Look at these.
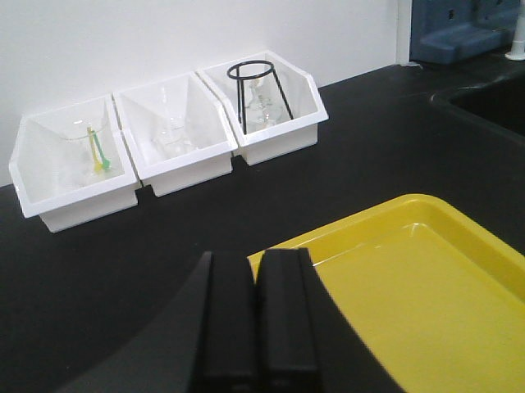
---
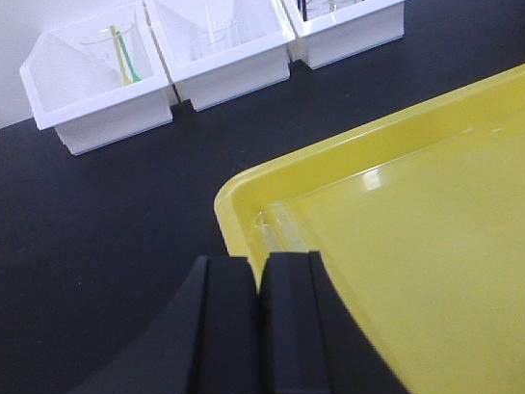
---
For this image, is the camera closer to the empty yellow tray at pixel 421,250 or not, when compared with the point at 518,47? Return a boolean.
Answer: True
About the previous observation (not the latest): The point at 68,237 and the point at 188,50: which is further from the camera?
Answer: The point at 188,50.
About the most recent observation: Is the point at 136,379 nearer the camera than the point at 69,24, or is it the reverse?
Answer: The point at 136,379.
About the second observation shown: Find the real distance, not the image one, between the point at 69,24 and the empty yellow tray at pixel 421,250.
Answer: Around 0.610m.
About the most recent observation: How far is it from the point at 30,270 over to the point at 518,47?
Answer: Around 0.538m.
